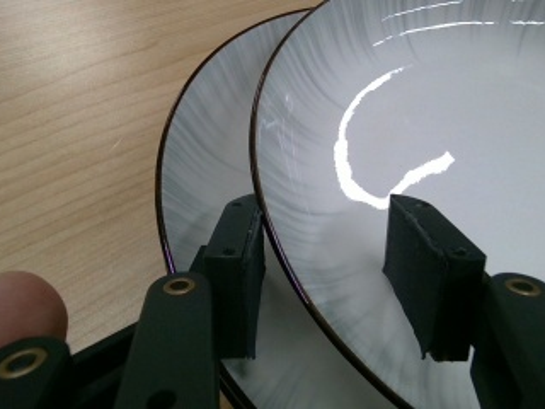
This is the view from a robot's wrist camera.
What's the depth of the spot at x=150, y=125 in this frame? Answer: 159 mm.
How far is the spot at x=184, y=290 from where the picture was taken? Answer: 67 mm.
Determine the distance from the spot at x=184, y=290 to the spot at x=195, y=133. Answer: 51 mm.
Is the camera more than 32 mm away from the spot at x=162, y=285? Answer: Yes.
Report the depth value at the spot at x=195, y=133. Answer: 103 mm.
